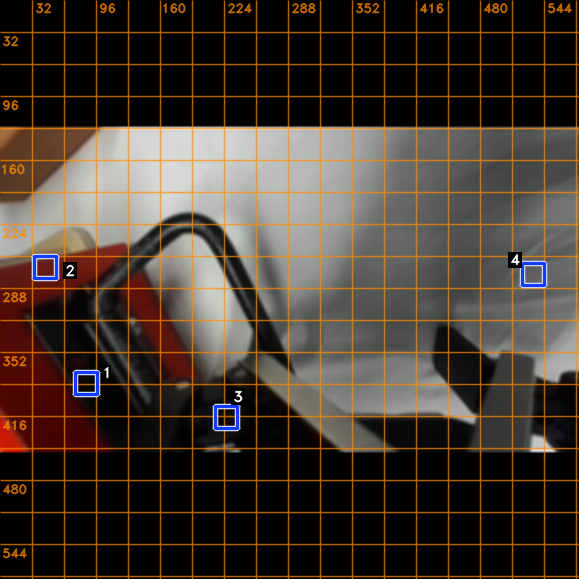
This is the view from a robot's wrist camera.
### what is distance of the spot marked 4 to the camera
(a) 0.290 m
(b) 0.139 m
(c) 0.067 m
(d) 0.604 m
(b)

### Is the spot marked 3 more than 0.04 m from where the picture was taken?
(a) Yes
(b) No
(a)

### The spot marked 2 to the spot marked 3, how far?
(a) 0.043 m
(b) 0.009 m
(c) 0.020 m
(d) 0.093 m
(d)

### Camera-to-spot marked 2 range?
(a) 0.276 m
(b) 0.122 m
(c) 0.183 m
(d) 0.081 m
(b)

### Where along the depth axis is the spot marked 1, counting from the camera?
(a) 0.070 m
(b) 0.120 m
(b)

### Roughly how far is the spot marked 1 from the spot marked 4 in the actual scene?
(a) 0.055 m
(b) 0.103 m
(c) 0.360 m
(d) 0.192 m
(d)

